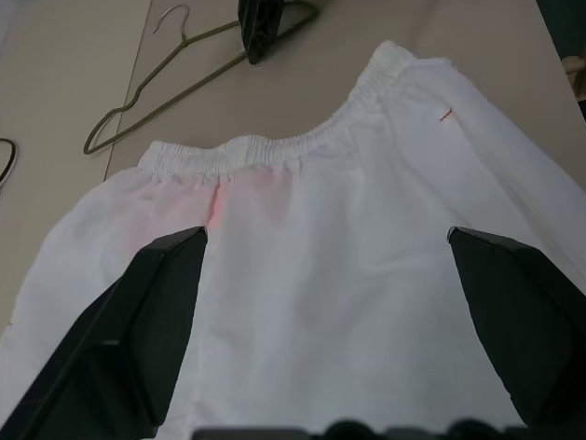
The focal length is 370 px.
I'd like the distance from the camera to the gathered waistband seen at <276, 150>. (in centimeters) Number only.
26.4

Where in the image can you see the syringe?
syringe not found

